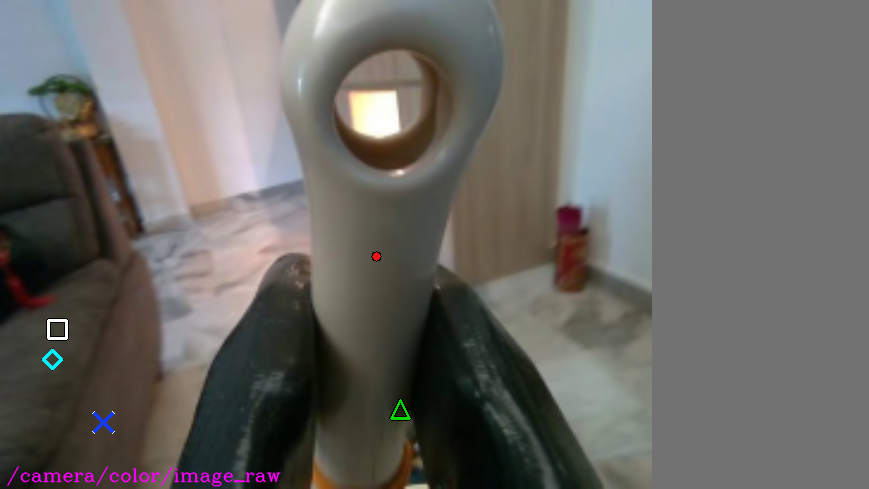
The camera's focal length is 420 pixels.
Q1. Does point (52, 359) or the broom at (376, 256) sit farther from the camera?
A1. point (52, 359)

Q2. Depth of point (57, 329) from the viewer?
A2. roughly 80.5 cm

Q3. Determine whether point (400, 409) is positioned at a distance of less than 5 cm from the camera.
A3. nope

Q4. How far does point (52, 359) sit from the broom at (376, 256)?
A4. roughly 91.6 cm

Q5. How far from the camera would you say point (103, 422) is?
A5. roughly 79.8 cm

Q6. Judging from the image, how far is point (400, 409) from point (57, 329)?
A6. roughly 91.7 cm

